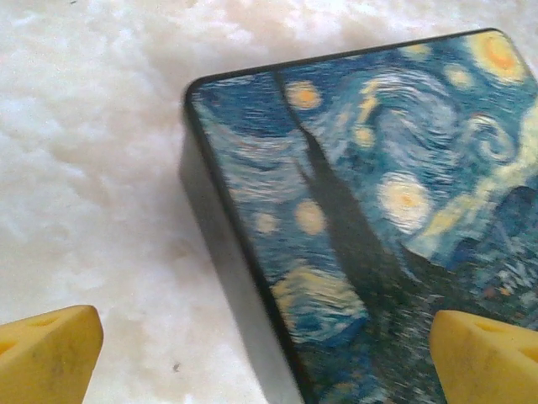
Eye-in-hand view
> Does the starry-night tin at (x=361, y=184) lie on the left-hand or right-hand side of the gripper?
right
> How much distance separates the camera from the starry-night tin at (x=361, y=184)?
16.1cm
